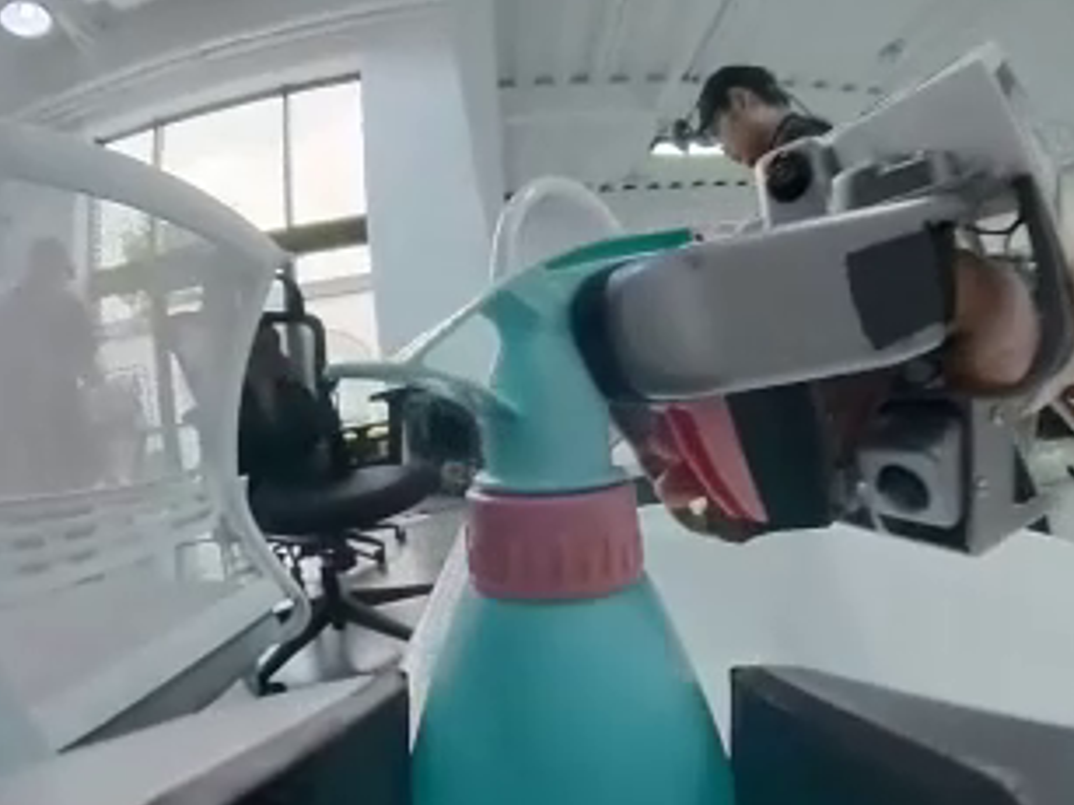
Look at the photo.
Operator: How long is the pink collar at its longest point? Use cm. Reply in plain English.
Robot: The longest side of the pink collar is approximately 3.4 cm.
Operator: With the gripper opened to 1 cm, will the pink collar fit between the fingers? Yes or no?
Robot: No.
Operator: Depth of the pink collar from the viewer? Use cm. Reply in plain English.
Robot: The estimated depth of the pink collar from the camera is 9.9 cm.
